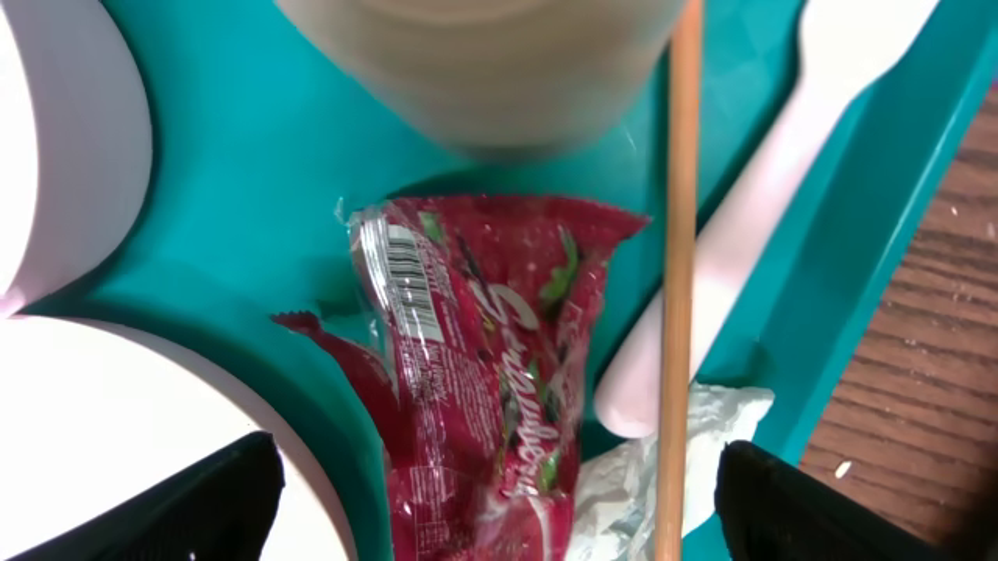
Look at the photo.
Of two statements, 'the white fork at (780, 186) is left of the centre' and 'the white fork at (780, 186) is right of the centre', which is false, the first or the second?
The first
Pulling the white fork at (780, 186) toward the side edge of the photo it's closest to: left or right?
Right
